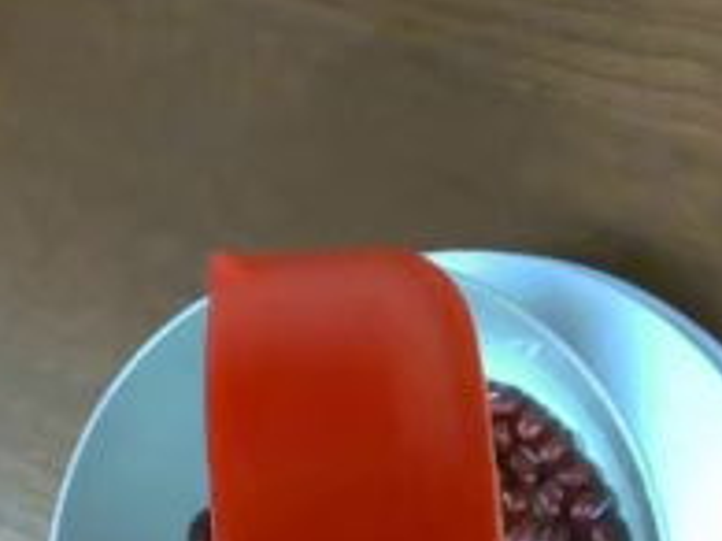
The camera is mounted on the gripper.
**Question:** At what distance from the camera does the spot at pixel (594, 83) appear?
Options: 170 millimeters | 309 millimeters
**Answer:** 309 millimeters

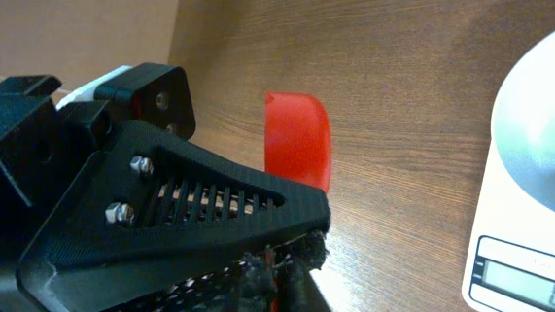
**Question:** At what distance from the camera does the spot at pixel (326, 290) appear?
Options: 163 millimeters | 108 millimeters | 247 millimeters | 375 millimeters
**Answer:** 375 millimeters

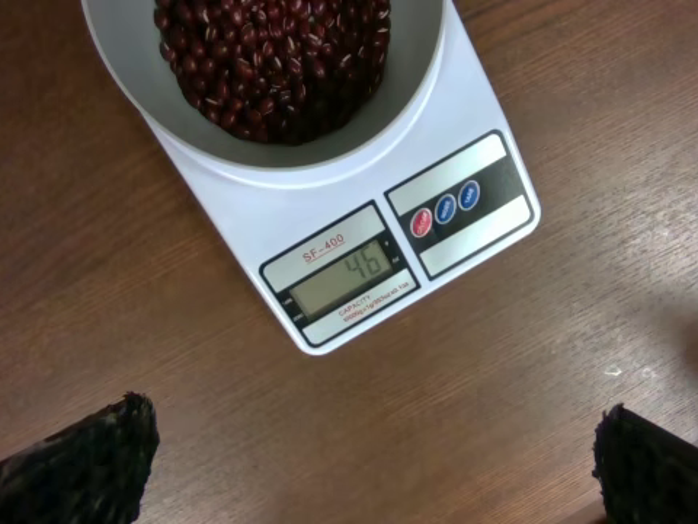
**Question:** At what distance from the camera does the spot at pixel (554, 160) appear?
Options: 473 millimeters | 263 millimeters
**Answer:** 263 millimeters

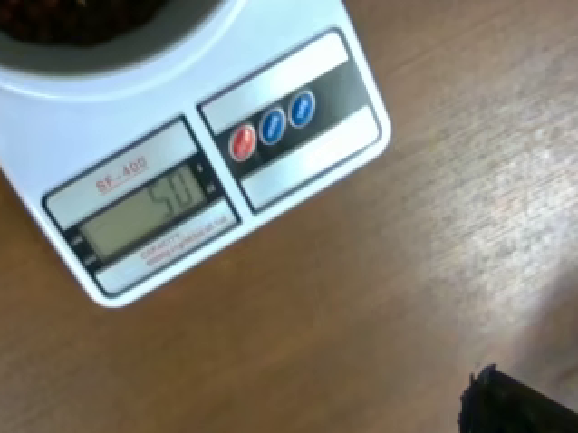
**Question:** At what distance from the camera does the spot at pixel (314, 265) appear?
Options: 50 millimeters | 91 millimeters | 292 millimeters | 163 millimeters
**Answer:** 292 millimeters

